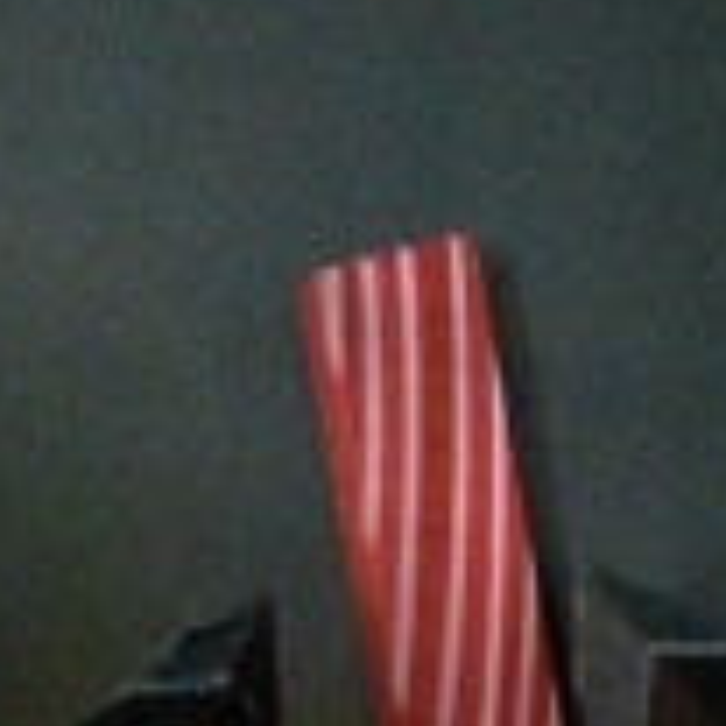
Q1. Which has the larger depth value, the spot at x=45, y=285 or the spot at x=363, y=412? Answer in a sentence.
A1. The spot at x=45, y=285 is the farther one.

Q2. What's the depth of the spot at x=391, y=278 in this frame in cm? Tell me briefly.
A2. Maybe 15.3 cm.

Q3. What distance separates the spot at x=250, y=306 from the camera in cm? Tell me briefly.
A3. 17.0 cm, roughly.

